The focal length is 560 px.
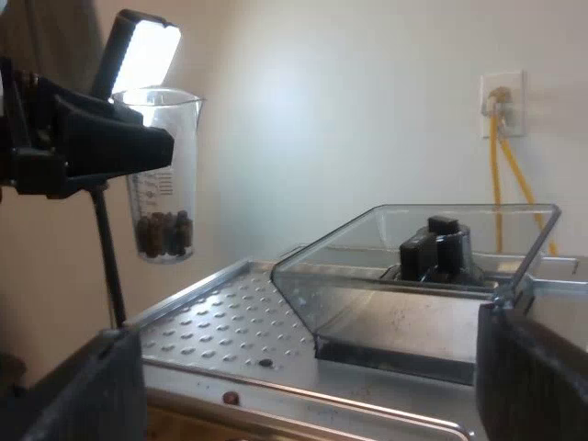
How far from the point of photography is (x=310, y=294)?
31.1 cm

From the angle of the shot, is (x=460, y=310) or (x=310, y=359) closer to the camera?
(x=460, y=310)

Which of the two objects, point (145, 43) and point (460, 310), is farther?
point (145, 43)

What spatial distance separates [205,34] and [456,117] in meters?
0.624

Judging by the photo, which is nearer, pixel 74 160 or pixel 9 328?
pixel 74 160

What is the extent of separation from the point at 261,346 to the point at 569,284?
0.696 feet

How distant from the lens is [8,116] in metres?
0.294

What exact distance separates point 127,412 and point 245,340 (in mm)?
279

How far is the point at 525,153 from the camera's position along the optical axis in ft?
3.426

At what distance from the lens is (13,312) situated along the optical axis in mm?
2064

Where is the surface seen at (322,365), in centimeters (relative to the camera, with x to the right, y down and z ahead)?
(1.1, 7.8, 32.4)

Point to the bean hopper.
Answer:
(413, 276)

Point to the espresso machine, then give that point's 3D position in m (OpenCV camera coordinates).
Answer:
(220,317), at (-0.061, 0.066, 0.425)

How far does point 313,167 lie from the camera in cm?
126.4

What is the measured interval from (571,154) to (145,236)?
0.863m

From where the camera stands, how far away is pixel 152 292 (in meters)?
1.620

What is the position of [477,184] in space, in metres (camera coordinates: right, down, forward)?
(0.341, -0.090, 1.098)

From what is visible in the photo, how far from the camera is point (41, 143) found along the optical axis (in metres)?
0.294

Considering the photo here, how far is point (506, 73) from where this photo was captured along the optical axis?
1.027m
